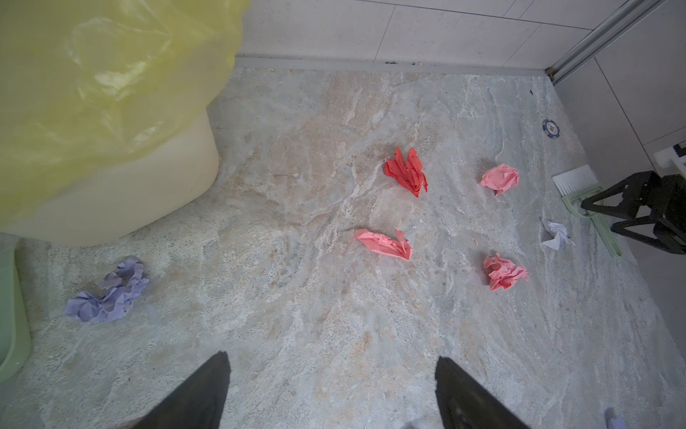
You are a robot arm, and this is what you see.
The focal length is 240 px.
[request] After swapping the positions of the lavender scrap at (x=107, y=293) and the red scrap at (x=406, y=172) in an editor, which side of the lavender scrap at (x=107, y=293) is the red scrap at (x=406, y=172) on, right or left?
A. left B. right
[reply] A. left
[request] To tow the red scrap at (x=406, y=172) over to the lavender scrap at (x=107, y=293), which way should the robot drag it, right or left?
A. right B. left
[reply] B. left
